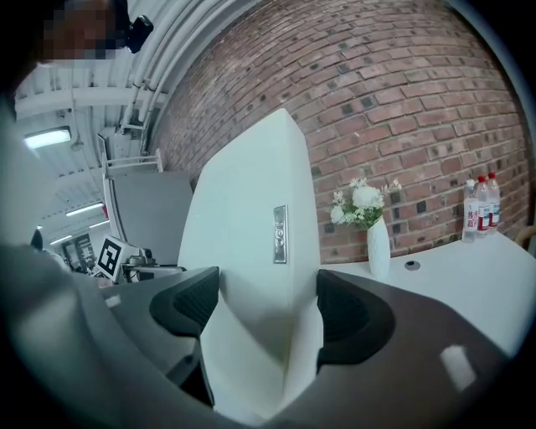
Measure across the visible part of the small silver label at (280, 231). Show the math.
True span ~ 3.4 cm
Endpoints: (280, 206), (280, 263)
Span in the image = 263 - 206 = 57 px
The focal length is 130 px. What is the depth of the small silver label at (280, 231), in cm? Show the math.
Distance = focal length * true span / span in the image = 130 * 3.4 / 57 = 7.8 cm
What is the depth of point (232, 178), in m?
0.114
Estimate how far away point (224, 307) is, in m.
0.082
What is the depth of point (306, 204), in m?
0.091
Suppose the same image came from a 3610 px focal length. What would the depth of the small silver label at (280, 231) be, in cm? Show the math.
Distance = focal length * true span / span in the image = 3610 * 3.4 / 57 = 215.3 cm
